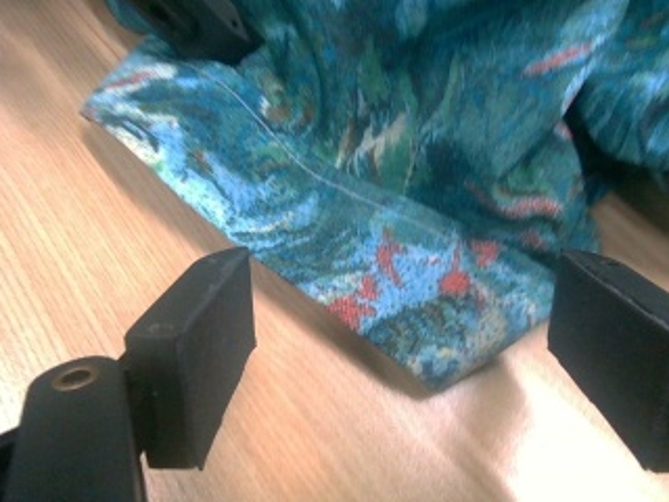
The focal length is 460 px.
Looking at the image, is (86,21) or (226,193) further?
(86,21)

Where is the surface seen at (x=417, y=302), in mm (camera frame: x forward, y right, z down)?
(115, 21, 13)

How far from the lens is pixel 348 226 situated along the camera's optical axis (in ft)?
0.41

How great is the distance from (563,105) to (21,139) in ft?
0.55

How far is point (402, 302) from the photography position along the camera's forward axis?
11.5 cm

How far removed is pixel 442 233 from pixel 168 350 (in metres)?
0.08

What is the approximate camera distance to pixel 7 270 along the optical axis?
5.22 inches

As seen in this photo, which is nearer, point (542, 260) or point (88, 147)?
point (542, 260)

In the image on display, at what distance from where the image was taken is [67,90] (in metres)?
0.17

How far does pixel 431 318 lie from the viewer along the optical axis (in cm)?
11.3

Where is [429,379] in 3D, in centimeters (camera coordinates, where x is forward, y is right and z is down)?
(11.0, 2.3, 3.1)

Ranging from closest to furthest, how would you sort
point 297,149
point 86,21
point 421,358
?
point 421,358 → point 297,149 → point 86,21

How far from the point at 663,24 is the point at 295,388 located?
132mm

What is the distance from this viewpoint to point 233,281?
83 mm

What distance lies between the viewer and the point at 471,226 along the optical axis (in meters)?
0.12

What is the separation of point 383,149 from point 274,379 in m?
0.07

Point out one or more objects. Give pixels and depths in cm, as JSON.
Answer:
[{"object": "cloth", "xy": [412, 283], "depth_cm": 11.7}]

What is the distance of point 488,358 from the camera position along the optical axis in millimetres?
113
